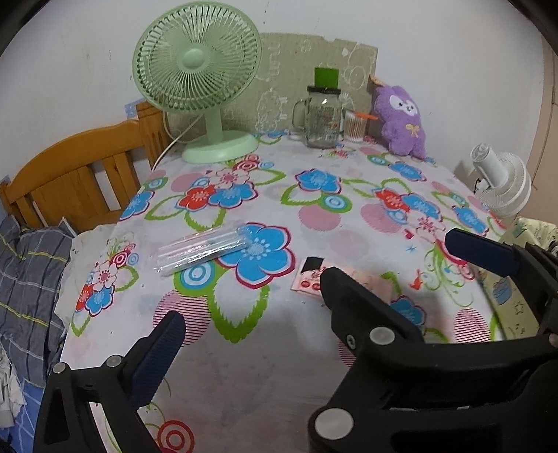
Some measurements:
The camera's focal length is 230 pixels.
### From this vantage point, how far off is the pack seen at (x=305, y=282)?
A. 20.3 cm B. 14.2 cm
A. 20.3 cm

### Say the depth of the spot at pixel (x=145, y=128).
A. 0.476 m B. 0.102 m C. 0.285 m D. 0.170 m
A. 0.476 m

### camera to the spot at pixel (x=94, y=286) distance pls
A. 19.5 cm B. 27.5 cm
A. 19.5 cm

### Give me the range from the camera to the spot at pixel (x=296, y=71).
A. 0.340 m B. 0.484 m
B. 0.484 m

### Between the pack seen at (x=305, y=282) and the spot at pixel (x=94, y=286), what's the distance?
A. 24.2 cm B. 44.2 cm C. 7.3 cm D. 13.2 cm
A. 24.2 cm

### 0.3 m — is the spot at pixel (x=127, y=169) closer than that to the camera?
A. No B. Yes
A. No

